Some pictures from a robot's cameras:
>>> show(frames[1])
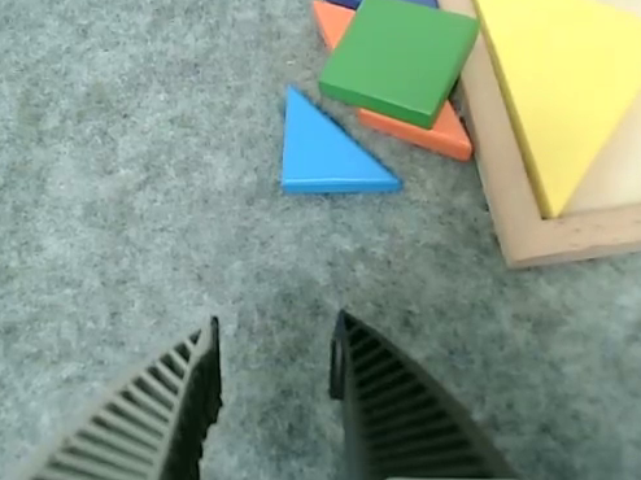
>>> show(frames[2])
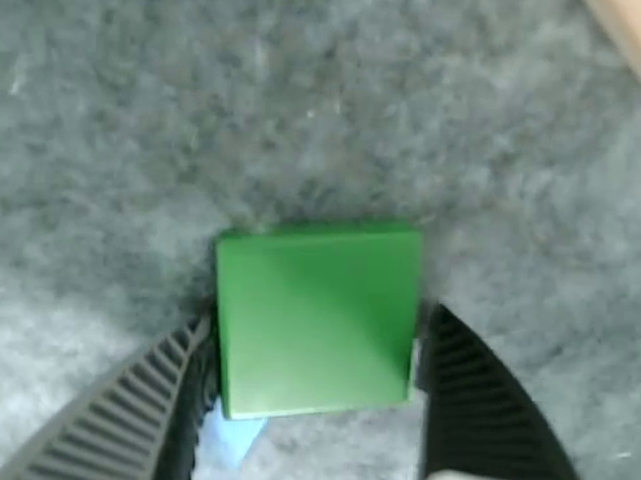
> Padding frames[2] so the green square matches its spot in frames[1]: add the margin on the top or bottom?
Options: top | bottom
bottom
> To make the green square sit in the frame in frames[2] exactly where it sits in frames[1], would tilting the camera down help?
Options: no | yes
yes
